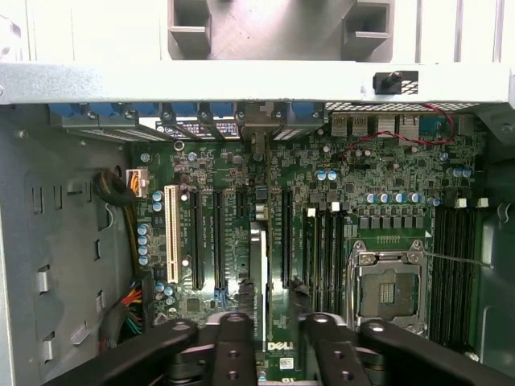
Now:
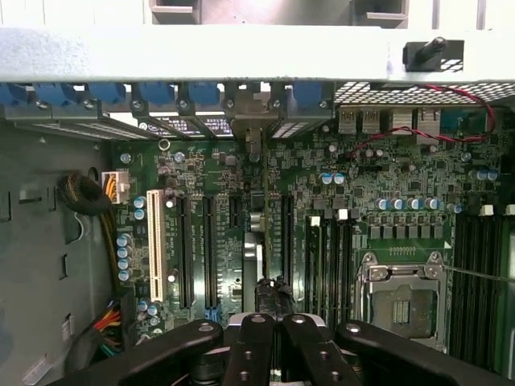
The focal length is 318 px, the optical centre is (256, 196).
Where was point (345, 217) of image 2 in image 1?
[337, 209]
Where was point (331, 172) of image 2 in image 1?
[325, 170]
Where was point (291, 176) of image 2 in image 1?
[290, 173]
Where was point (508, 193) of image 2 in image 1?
[481, 188]
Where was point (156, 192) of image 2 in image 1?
[172, 187]
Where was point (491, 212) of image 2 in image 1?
[464, 205]
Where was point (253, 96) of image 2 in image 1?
[259, 108]
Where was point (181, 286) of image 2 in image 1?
[194, 270]
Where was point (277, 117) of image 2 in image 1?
[278, 125]
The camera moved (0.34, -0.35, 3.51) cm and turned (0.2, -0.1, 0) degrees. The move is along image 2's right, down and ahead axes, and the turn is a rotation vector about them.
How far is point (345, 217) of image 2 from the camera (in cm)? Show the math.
Match in image 1: (337, 209)
Lens distortion: small
Corrected for the turn = (337, 209) rotated by (-0.2, 0.1, 0) degrees = (338, 210)
Parallax in x = 338 − 345 = -7 px, too small to triangulate
Depth by eye ≈ 23.6 cm
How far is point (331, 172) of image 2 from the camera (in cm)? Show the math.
Match in image 1: (325, 170)
Lens distortion: small
Corrected for the turn = (325, 170) rotated by (-0.2, 0.1, 0) degrees = (326, 171)
Parallax in x = 326 − 331 = -5 px, too small to triangulate
Depth by eye ≈ 25.1 cm
